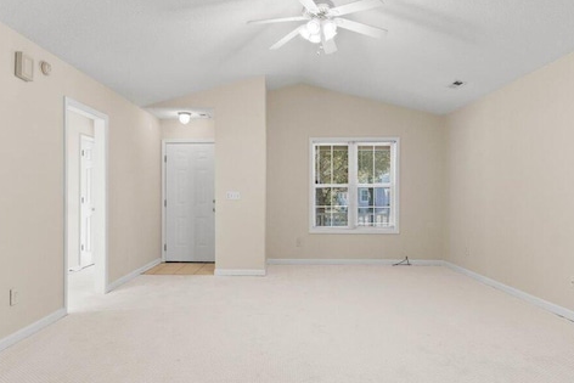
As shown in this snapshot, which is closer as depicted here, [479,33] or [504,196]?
[479,33]

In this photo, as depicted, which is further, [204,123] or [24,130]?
[204,123]

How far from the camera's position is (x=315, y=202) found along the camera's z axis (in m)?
7.27

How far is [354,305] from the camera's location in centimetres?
454

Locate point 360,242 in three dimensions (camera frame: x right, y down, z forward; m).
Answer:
(1.17, 0.81, 7.17)

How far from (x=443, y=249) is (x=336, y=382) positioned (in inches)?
193

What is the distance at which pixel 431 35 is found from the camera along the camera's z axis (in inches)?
166

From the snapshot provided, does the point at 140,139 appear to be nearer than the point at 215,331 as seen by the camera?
No

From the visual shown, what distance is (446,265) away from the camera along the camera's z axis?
6974mm

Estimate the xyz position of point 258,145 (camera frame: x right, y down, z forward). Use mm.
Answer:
(-395, -637, 6080)

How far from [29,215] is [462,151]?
549cm

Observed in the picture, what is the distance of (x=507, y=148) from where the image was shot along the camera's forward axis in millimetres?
5201

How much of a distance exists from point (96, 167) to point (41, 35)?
1944 millimetres

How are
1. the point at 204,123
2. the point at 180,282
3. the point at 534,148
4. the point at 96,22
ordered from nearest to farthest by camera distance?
1. the point at 96,22
2. the point at 534,148
3. the point at 180,282
4. the point at 204,123

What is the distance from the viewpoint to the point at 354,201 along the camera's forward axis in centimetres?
728

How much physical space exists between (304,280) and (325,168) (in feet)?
6.99

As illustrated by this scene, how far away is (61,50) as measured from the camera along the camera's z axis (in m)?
3.81

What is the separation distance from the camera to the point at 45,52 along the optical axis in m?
3.74

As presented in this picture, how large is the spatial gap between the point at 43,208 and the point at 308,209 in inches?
165

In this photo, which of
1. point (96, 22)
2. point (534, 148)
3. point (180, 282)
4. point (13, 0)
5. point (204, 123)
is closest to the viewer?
point (13, 0)

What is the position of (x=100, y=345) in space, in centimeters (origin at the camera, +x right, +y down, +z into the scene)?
(-139, 115, 330)

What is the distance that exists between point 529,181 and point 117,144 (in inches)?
185

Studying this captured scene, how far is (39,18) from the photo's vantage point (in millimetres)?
3178
